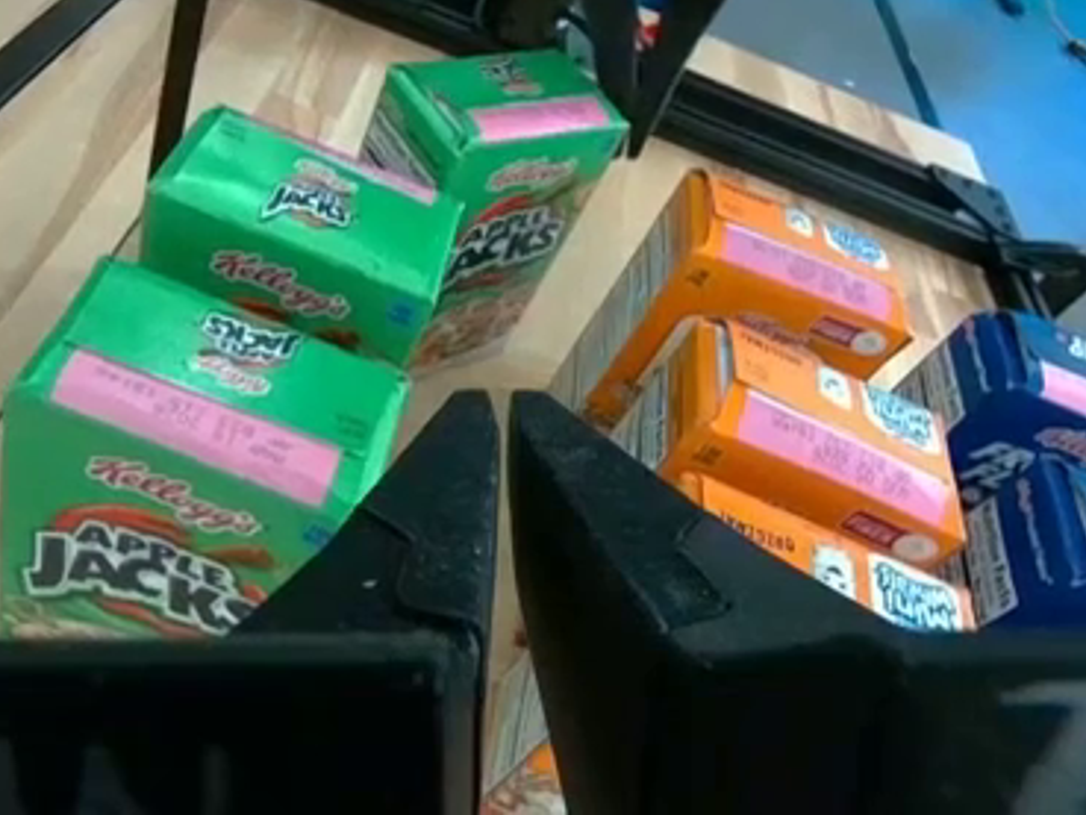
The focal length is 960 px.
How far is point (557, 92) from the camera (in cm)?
31.1
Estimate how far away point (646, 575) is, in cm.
6.5
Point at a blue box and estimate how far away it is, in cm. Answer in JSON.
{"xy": [1037, 392], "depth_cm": 28.0}
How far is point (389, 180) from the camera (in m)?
0.247
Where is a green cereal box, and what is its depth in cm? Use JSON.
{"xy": [292, 228], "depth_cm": 22.6}
